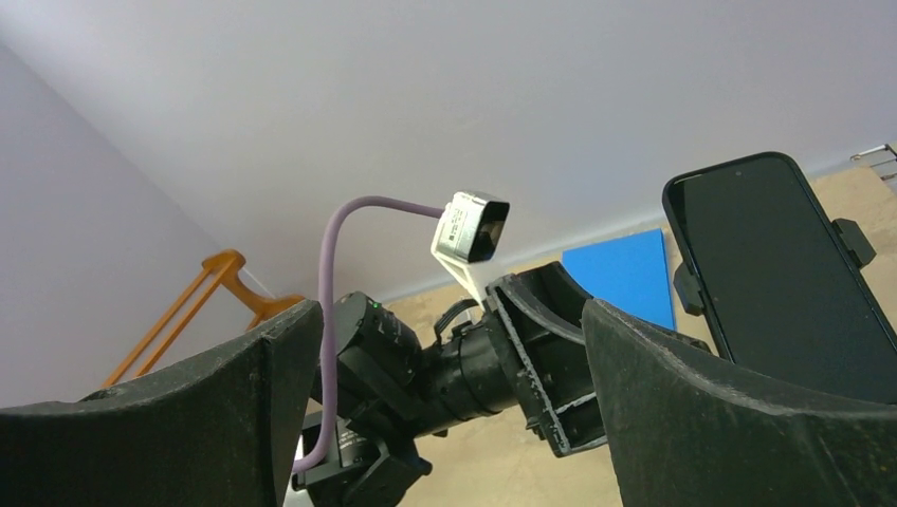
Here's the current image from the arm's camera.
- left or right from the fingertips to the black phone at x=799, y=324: right
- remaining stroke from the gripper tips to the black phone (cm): 4.1
